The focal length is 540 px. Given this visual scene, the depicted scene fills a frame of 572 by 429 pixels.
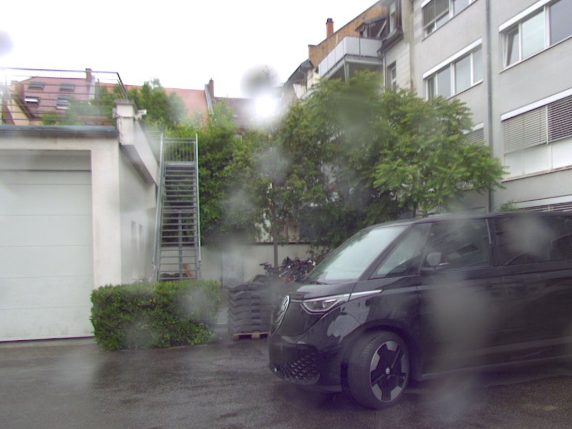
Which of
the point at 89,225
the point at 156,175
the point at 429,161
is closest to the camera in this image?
the point at 89,225

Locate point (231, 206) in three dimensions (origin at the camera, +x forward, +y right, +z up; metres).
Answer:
(22.09, -2.17, 0.28)

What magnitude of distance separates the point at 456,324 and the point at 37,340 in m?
8.89

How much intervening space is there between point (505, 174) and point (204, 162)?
11.7 meters

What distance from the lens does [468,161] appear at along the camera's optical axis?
16282mm

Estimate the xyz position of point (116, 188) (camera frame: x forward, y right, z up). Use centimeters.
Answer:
(1072, -328, 48)

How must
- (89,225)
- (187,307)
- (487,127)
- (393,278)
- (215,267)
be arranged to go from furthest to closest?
1. (215,267)
2. (487,127)
3. (89,225)
4. (187,307)
5. (393,278)

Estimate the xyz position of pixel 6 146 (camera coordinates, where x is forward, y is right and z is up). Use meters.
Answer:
(10.46, -5.20, 1.22)

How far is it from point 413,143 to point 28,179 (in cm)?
1094

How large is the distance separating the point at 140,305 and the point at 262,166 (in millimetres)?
8975

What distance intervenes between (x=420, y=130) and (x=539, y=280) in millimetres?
12408

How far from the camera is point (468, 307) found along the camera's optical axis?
5.35 m

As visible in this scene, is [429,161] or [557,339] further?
[429,161]

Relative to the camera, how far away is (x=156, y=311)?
8.68 m

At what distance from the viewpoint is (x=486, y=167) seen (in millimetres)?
15609

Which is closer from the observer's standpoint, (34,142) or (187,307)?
(187,307)

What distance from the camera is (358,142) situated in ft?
59.3

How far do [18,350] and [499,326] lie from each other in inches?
338

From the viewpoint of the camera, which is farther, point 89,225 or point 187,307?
point 89,225

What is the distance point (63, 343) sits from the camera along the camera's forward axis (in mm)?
10906

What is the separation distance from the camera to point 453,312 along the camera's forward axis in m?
5.31

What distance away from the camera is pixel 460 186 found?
50.9ft

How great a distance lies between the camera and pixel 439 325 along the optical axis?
5366 millimetres
